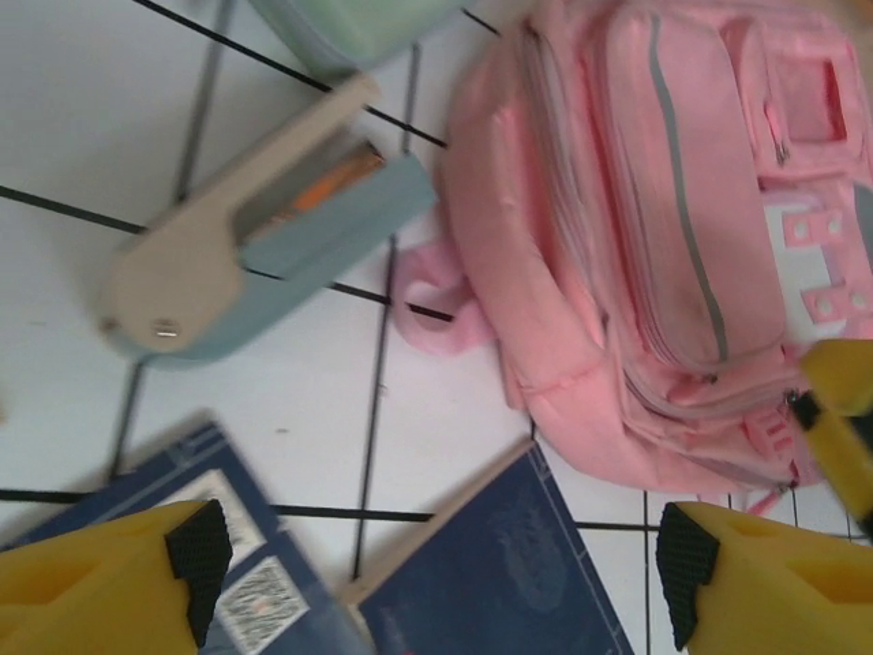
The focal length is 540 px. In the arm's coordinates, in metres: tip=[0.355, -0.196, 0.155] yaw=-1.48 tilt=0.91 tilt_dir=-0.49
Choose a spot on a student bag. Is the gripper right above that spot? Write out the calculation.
Student bag: at (655, 244)
Spot straight below the gripper: (229, 498)
Gap right in the image ≈ 0.201 m
Gap up in the image ≈ 0.131 m
Image right, in the arm's axes = (cos(yaw), sin(yaw)) = (cos(-1.48), sin(-1.48)) = (0.091, -0.996)
Image up, in the arm's axes = (-sin(yaw), cos(yaw)) = (0.996, 0.091)
Move = gap right × image right + gap up × image up = 0.201 × (0.091, -0.996) + 0.131 × (0.996, 0.091) = (0.149, -0.188) m
Target = tip + move = (0.355, -0.196) + (0.149, -0.188) = (0.504, -0.384) m
Length of the move = √(0.149² + (-0.188)²) = 0.240 m
Lined up (within 0.02 m)? 0.240 ≥ 0.02, so no
